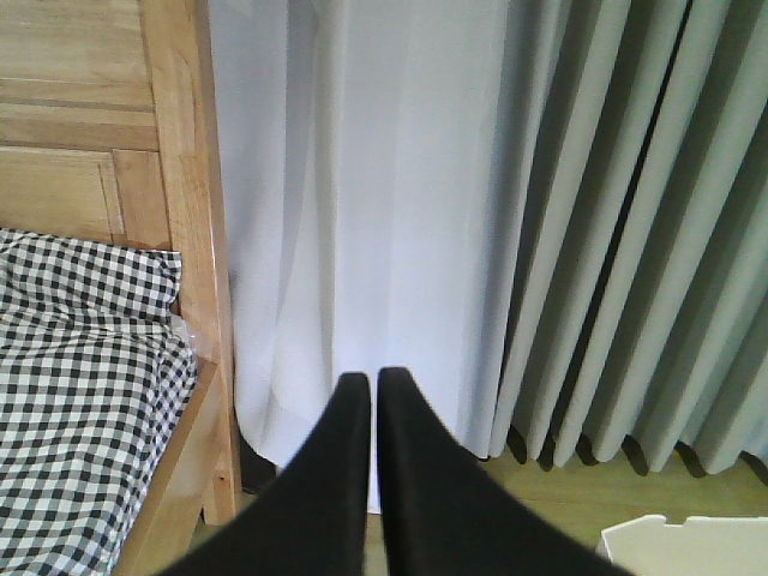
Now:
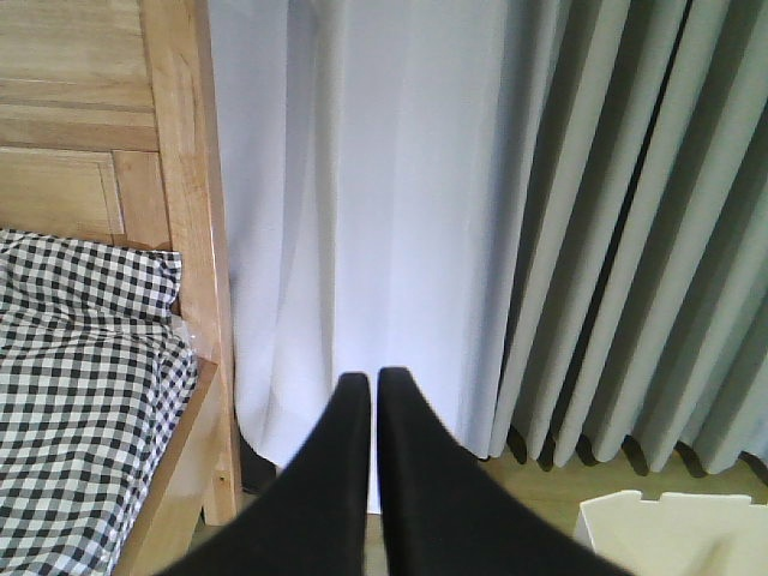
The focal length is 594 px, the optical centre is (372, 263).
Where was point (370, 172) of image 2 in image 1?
[370, 171]
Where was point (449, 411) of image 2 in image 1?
[449, 411]
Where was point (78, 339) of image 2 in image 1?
[78, 338]
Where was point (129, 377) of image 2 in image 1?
[128, 377]
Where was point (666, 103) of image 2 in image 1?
[667, 103]
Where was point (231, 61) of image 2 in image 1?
[231, 61]
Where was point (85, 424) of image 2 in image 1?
[85, 424]
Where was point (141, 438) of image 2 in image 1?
[140, 438]
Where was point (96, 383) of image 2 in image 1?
[96, 383]
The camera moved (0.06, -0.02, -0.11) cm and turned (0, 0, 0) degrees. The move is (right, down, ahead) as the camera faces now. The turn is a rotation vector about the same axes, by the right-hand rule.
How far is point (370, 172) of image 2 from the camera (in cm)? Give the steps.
Same point in image 1: (370, 171)
Lens distortion: small
Corrected for the turn = (370, 171) rotated by (0, 0, 0) degrees = (370, 171)
Parallax in y = 171 - 172 = -1 px, too small to triangulate
Estimated depth ≈ 88.4 cm
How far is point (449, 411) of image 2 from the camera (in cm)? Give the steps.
Same point in image 1: (449, 411)
Lens distortion: small
Corrected for the turn = (449, 411) rotated by (0, 0, 0) degrees = (449, 411)
Parallax in x = 449 - 449 = 0 px, too small to triangulate
Estimated depth ≈ 105.5 cm
